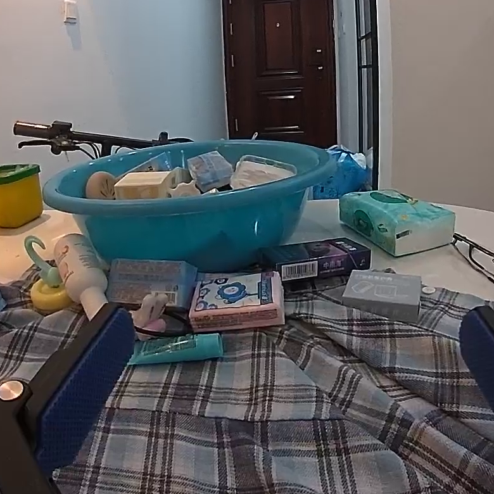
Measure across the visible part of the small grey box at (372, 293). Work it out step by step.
Real size: about 6.1 cm
Edge pixels: (344, 290), (420, 299)
Size in the image = sqrt((420 - 344)^2 + (299 - 290)^2) = 77 px
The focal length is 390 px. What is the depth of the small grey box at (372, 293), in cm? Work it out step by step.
Distance from the camera = focal length * real size / size in the image = 390 * 6.1 / 77 = 30.9 cm
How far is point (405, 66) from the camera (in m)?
1.465
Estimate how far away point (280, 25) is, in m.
3.860
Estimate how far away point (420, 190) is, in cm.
161.7
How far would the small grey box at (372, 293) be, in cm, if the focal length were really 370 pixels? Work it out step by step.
Distance from the camera = focal length * real size / size in the image = 370 * 6.1 / 77 = 29.3 cm
